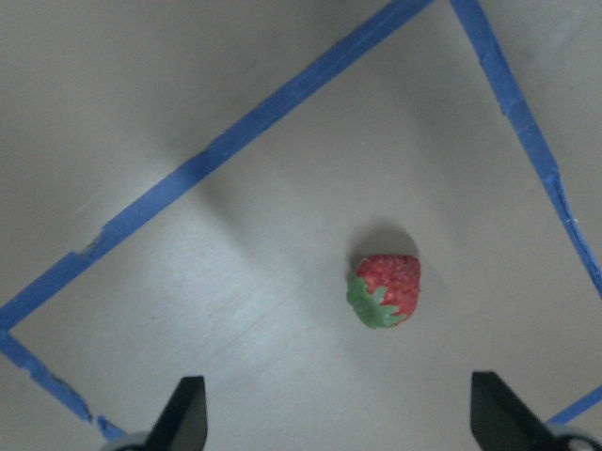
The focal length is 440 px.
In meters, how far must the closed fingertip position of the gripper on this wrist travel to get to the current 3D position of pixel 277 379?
0.07

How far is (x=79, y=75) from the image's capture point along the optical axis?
16.7cm

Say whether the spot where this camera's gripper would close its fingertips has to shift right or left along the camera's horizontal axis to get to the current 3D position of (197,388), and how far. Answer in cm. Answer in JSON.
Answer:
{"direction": "left", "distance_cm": 4.5}

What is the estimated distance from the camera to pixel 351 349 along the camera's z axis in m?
0.22

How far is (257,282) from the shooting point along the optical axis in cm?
20.3

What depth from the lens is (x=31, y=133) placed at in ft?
0.56

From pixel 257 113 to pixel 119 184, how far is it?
0.211 feet

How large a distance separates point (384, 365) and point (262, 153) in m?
0.13

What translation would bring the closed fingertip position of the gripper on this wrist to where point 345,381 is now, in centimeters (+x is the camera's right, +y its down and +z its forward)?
(1.0, 2.3, 6.6)

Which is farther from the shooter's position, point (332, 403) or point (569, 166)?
point (332, 403)

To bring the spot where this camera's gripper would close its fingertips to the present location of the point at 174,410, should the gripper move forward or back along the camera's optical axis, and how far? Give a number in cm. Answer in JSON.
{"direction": "back", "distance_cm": 3.8}

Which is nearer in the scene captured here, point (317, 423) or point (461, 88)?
point (461, 88)

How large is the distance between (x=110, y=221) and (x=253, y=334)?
0.08 meters

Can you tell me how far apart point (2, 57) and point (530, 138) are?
219 millimetres

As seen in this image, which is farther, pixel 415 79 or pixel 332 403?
pixel 332 403

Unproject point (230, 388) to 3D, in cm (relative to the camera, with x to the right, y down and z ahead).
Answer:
(-3.6, 8.1, 21.9)

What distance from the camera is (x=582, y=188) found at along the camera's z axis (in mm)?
209

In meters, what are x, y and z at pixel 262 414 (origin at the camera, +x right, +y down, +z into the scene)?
(-0.020, 0.097, 0.226)

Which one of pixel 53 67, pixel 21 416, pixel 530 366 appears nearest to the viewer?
pixel 53 67

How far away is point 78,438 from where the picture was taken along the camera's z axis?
8.52 inches

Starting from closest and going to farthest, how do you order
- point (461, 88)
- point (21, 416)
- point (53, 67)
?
point (53, 67) < point (461, 88) < point (21, 416)

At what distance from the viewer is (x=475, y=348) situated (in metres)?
0.23

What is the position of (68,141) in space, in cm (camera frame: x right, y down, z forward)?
(-9.3, -3.4, 17.4)

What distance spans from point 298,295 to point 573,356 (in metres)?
0.16

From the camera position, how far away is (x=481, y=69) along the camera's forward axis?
0.18 meters

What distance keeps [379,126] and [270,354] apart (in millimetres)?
121

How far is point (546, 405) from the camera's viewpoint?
0.25 m
